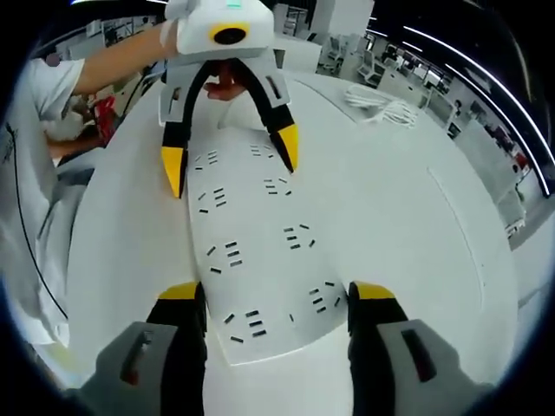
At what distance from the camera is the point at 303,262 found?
11.3 cm

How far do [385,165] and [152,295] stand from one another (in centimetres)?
32.0

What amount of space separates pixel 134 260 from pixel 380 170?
11.99 inches

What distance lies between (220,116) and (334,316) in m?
0.279

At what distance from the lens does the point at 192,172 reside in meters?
0.150

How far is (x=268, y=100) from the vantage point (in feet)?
0.466

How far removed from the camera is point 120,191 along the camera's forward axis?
15.0 centimetres

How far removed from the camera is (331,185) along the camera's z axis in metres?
0.193

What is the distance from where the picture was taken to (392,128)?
1.064 feet

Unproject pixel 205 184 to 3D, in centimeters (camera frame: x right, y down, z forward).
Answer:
(-5.8, -1.8, 14.1)

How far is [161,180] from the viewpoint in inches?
6.54

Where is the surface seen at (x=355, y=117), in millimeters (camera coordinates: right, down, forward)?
(157, -177, 308)

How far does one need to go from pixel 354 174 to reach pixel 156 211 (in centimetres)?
22.3

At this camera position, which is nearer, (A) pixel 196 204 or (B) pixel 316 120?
(A) pixel 196 204

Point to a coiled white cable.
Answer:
(385,106)

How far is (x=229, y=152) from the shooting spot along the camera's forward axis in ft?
0.516

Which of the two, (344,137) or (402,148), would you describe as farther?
(402,148)

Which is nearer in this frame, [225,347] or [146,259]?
[225,347]
